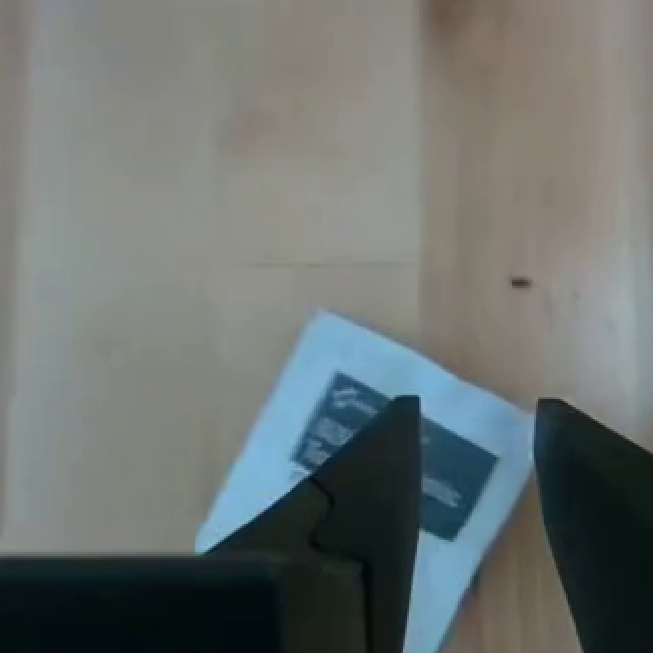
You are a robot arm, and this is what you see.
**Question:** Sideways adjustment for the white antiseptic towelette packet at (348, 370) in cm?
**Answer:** 2.4 cm to the left

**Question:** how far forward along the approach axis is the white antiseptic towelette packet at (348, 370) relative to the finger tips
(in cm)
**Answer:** 2.2 cm

